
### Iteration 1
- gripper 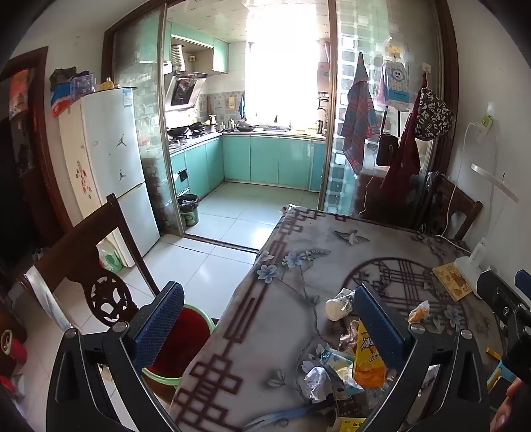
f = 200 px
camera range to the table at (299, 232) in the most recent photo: 2.3 ft.

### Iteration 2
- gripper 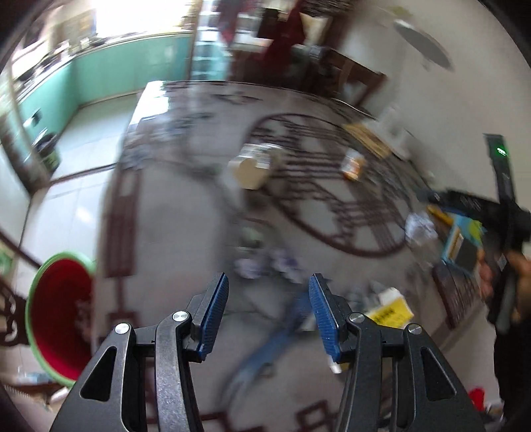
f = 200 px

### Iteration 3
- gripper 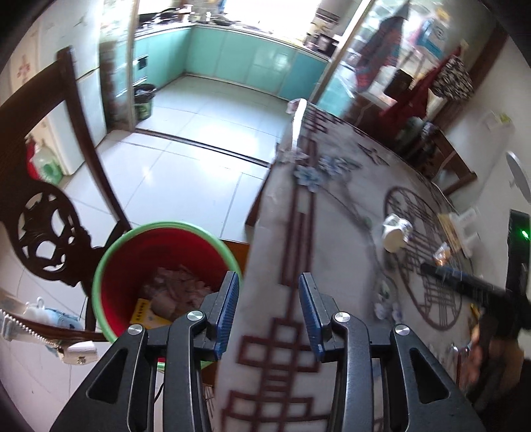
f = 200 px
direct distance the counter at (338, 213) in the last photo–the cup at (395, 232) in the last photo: 0.4 ft.
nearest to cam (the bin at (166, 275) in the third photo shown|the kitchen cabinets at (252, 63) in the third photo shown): The bin.
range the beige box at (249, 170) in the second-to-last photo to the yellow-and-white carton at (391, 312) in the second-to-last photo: 0.9 ft.
